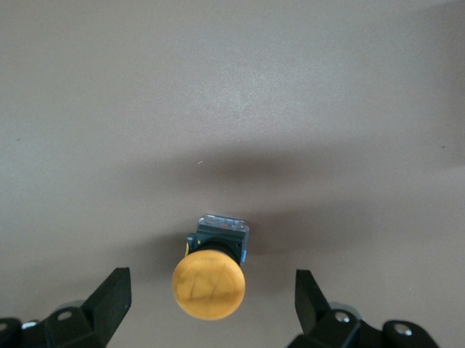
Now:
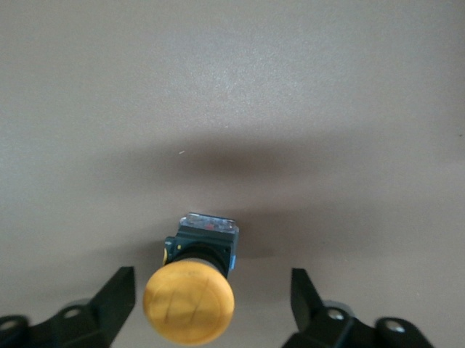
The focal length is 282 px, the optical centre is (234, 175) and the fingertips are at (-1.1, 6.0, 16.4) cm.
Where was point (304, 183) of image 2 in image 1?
[306, 189]
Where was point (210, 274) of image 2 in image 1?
[226, 260]
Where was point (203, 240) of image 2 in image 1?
[219, 236]
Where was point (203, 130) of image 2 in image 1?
[218, 143]
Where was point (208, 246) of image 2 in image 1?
[223, 241]
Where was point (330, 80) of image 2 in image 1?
[327, 101]
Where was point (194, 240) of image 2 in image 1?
[211, 236]
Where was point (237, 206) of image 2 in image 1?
[247, 208]
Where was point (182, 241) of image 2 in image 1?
[201, 237]
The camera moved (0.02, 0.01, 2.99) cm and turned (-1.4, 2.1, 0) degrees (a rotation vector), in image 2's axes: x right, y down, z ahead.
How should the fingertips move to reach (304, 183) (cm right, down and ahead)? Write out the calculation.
Same point in image 1: (306, 189)
Lens distortion: small
Corrected for the turn = (306, 189) rotated by (1.4, -2.1, 0) degrees = (295, 182)
Shift in x = 295 − 304 = -9 px, too small to triangulate
Depth ≈ 18.5 cm
Right of the camera = (x − centre x) × depth / focal length = (304 − 234) × 18.5 / 282 = 4.6 cm
Down from the camera = (y − centre y) × depth / focal length = (183 − 175) × 18.5 / 282 = 0.5 cm
Offset = (right, down, depth) − fingertips = (4.6, 0.5, 18.5) − (-1.1, 6.0, 16.4) = (5.7, -5.5, 2.1) cm
Between the fingers? no
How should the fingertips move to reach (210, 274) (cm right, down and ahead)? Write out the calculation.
Same point in image 1: (226, 260)
Lens distortion: small
Corrected for the turn = (226, 260) rotated by (1.4, -2.1, 0) degrees = (216, 253)
Shift in y = 253 − 274 = -21 px
Pixels from centre = 253 − 175 = 78 px
Depth = (focal length × move down − pixels from centre × move ahead) / shift = (282 × 0.01 − 78 × 2.99) / (-21) = (2.82 − 233.22) / (-21) = -230.4 / (-21) = 11.0 cm
Right of the camera = (x − centre x) × depth / focal length = (210 − 234) × 11.0 / 282 = -0.9 cm
Down from the camera = (y − centre y) × depth / focal length = (274 − 175) × 11.0 / 282 = 3.9 cm
Offset = (right, down, depth) − fingertips = (-0.9, 3.9, 11.0) − (-1.1, 6.0, 16.4) = (0.2, -2.1, -5.4) cm
Between the fingers? no
